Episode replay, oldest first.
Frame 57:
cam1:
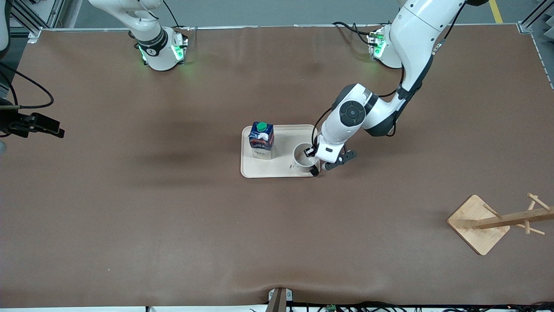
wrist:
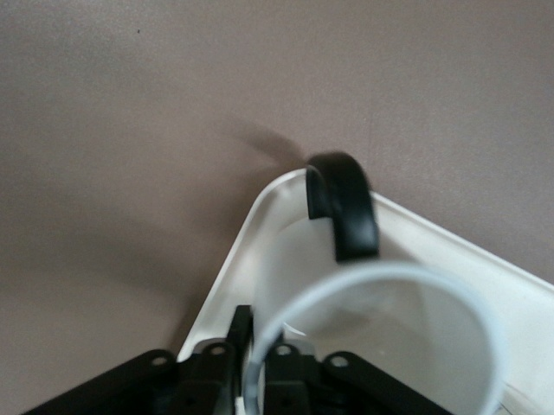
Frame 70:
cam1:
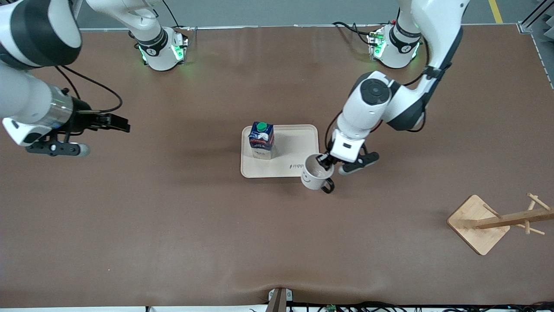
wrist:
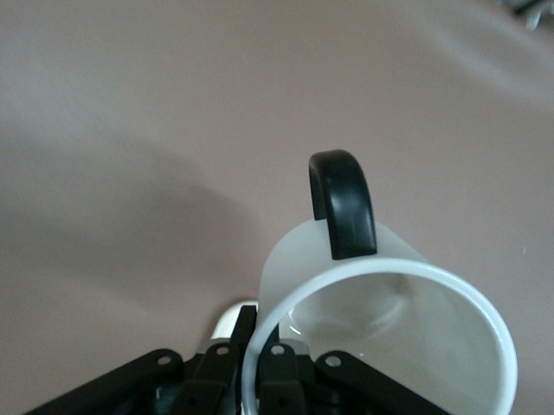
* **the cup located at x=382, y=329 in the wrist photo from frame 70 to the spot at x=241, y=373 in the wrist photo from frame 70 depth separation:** 63 millimetres
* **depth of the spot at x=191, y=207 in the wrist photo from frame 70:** 308 millimetres
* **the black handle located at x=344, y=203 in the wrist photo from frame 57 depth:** 109 millimetres
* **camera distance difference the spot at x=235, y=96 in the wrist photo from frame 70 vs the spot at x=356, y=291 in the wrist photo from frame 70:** 131 millimetres
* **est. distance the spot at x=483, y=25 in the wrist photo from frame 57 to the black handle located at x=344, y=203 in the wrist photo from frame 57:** 143 millimetres
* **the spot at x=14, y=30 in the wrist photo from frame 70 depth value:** 272 millimetres
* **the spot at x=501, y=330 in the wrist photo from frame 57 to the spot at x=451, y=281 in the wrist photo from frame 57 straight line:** 112 millimetres
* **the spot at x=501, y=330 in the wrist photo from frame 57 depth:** 222 millimetres
